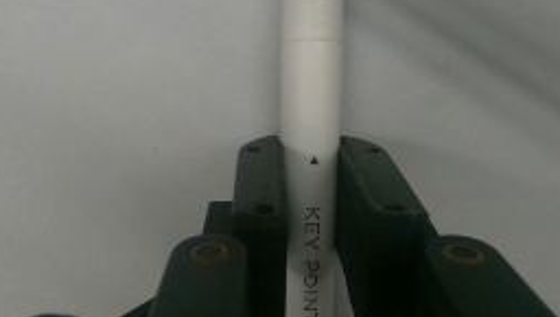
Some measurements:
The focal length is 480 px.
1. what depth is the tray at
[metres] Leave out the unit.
No tray in this image.
2. Determine the distance from the spot at pixel (414, 230) to the spot at pixel (405, 248). [metres] Leave out the unit.
0.003
3. Need depth of the spot at pixel (473, 127) from the camera. [metres] Leave out the unit.
0.110
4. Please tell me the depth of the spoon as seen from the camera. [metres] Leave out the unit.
Not visible.
